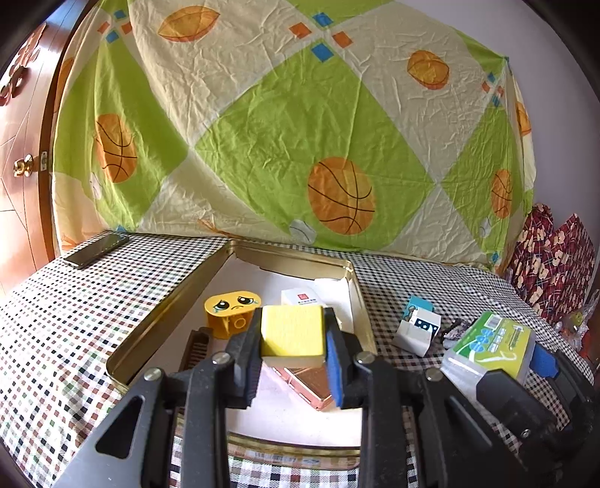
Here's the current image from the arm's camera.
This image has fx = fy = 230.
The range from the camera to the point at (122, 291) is 0.257 meters.
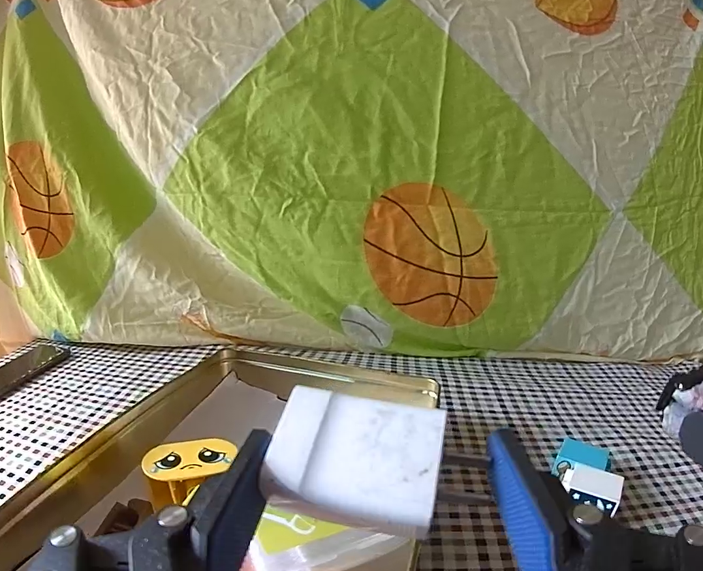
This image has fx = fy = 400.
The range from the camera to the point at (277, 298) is 0.460 meters.
